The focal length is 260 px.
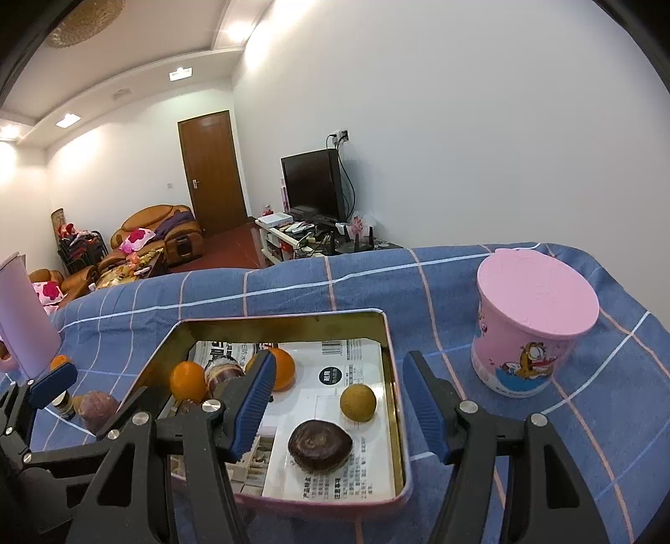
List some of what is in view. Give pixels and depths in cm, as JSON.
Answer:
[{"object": "pink lidded cup", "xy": [532, 331], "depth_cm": 11.5}]

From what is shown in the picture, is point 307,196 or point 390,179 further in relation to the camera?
point 307,196

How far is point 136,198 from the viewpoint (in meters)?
2.897

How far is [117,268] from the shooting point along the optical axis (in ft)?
5.335

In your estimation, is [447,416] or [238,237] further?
[238,237]

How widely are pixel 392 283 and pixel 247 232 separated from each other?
12.401 feet

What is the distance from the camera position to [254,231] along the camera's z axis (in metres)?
3.655

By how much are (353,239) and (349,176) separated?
45.1cm

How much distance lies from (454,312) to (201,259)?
3.286m

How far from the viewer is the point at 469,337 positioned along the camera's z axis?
0.218 m

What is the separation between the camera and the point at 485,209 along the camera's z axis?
0.828 metres

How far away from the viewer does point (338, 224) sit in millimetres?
1406

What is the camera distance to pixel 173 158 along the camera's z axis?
3054mm

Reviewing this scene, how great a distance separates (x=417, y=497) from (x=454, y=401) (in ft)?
0.299

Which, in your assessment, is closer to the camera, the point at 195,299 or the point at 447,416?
the point at 447,416

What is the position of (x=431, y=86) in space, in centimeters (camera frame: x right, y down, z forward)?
(38.7, -83.6, 76.7)

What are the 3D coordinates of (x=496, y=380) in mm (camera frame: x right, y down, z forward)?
(120, 70, 159)

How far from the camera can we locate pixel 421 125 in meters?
0.908
